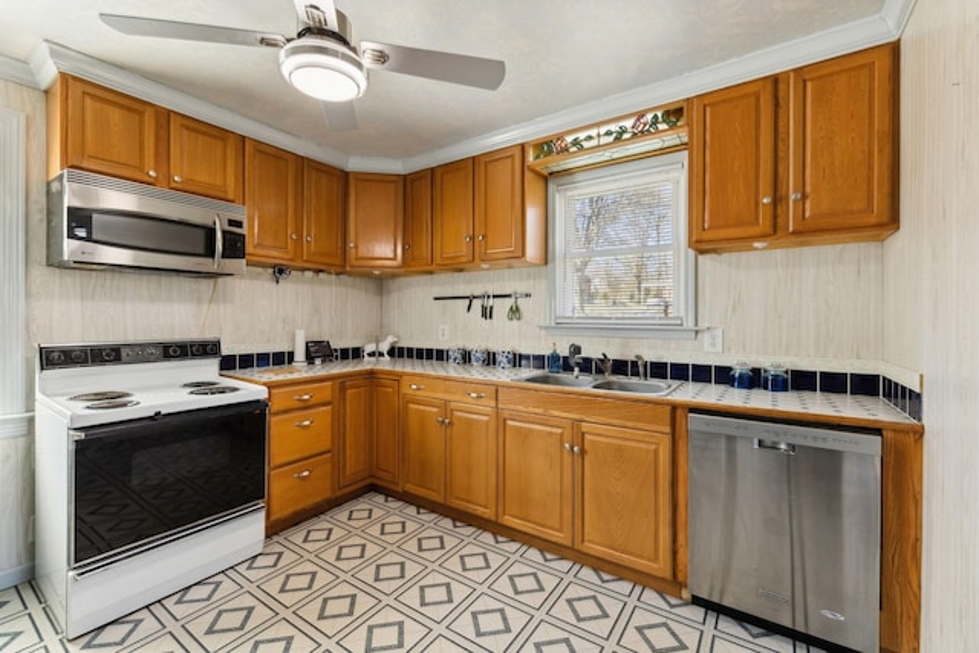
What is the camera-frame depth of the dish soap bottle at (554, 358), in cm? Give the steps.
Edge pixels: (554, 343), (554, 373)
Physical size across the line of sight: about 19.4 cm
Size in the image = 373 - 343 = 30 px
Focal length: about 440 px
Depth = focal length * physical size / size in the image = 440 * 19.4 / 30 = 284.5 cm
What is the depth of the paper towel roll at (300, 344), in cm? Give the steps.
Edge pixels: (299, 328), (299, 364)
Physical size across the line of sight: about 25.9 cm
Size in the image = 364 - 328 = 36 px
Depth = focal length * physical size / size in the image = 440 * 25.9 / 36 = 316.6 cm
